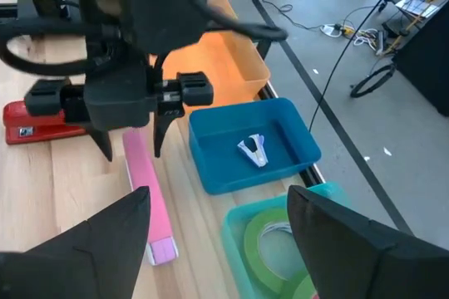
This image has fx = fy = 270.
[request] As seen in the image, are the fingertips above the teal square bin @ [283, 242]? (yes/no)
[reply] yes
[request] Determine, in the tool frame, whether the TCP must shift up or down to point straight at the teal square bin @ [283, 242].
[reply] down
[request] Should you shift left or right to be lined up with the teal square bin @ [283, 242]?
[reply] right
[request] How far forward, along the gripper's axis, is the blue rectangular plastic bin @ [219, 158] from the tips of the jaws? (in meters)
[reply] around 0.328 meters
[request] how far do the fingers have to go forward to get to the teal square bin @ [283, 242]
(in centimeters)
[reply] around 22.9 centimeters
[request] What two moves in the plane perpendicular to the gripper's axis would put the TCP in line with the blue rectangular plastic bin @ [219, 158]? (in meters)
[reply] 0.028 meters to the right, then 0.116 meters down
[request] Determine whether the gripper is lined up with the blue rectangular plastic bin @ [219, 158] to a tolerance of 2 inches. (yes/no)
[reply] no
